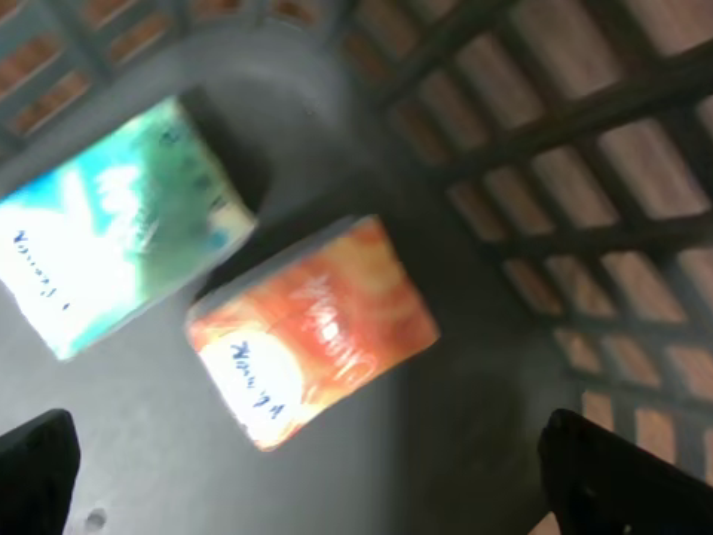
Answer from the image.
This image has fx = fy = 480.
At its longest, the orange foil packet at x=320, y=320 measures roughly 2.9 inches.
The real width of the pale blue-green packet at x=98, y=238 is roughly 1.9 inches.
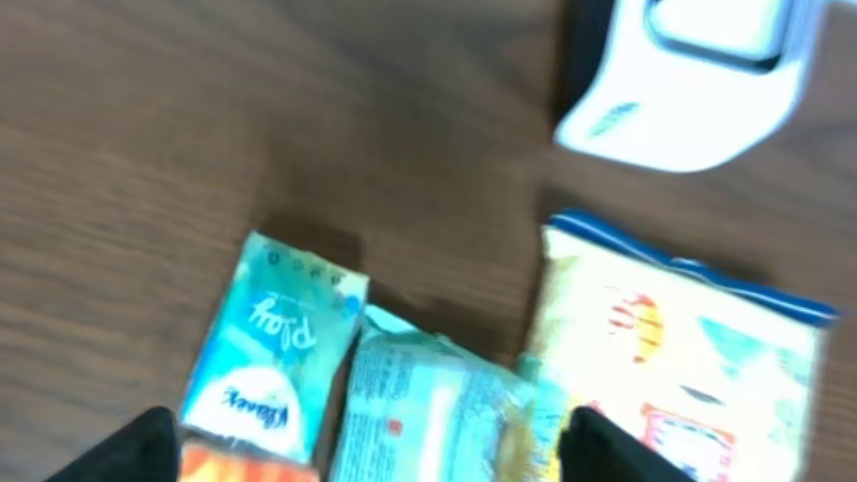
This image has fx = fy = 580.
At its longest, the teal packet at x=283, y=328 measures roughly 2.8 inches.
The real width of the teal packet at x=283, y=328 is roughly 1.9 inches.
